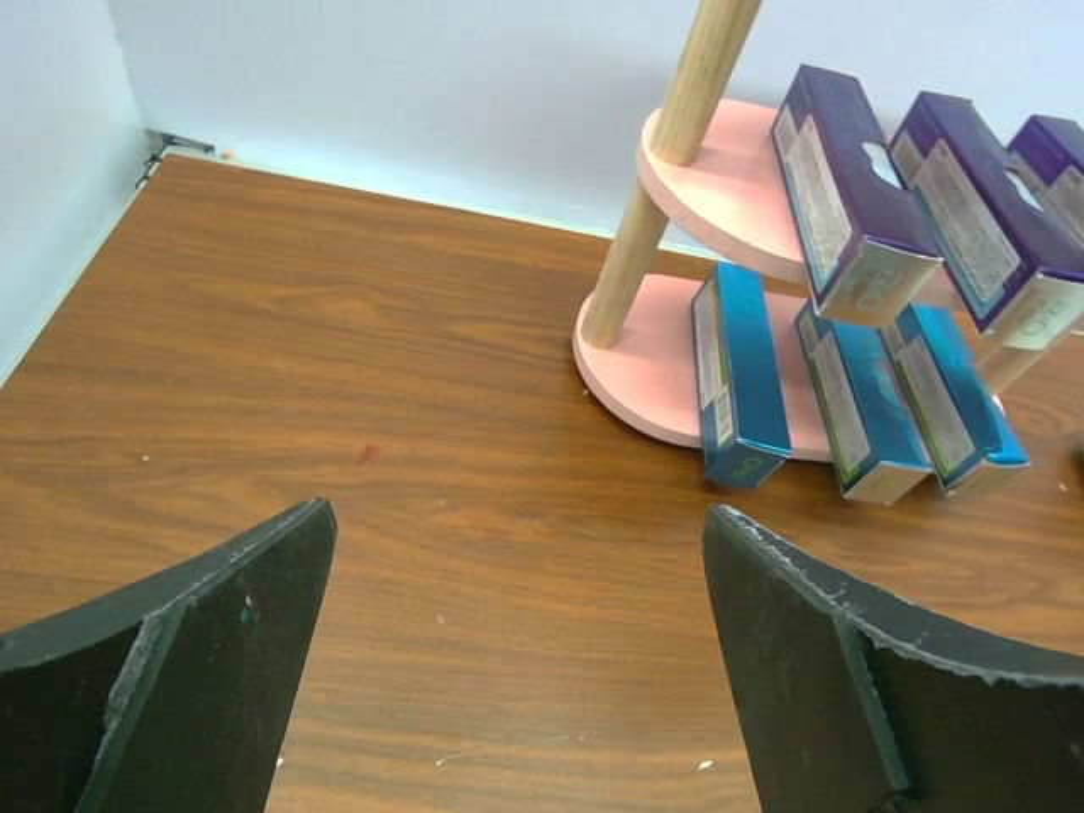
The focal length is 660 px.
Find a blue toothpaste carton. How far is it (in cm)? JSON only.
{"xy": [742, 414], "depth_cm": 44.4}
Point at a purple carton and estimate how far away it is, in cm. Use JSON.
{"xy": [871, 253], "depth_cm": 29.9}
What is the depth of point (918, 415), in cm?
54.8
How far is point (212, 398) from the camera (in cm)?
44.7
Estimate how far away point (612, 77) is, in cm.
57.6
